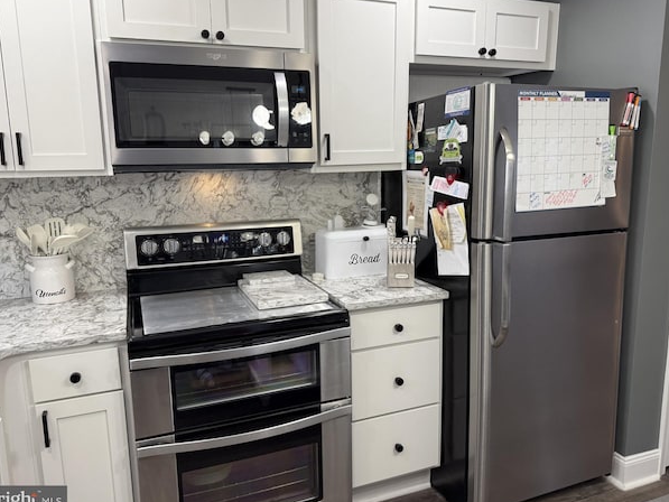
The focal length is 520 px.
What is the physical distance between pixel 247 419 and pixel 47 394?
659 millimetres

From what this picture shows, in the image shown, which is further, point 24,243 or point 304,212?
point 304,212

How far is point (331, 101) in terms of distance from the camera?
2.15m

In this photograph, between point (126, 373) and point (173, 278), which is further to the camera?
point (173, 278)

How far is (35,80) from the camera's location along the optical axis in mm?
1811

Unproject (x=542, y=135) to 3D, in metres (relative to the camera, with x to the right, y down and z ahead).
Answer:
(0.78, -0.43, 1.93)

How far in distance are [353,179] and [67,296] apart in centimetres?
139

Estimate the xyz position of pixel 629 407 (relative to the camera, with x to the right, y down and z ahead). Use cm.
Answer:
(131, 69, 230)

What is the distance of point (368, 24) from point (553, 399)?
1.74 m

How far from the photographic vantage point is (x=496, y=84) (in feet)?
6.08

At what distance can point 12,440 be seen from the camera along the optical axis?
166cm

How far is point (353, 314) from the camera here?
6.71 ft

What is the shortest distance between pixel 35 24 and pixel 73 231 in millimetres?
764

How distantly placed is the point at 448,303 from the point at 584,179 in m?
0.72

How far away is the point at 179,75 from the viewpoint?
1.89 meters

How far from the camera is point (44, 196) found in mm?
2171

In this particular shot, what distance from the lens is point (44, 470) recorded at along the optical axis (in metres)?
1.74

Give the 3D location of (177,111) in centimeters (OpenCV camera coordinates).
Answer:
(-58, -51, 191)

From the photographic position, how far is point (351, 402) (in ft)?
6.65

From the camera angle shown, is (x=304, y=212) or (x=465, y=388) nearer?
(x=465, y=388)

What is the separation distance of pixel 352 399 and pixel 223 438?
21.4 inches
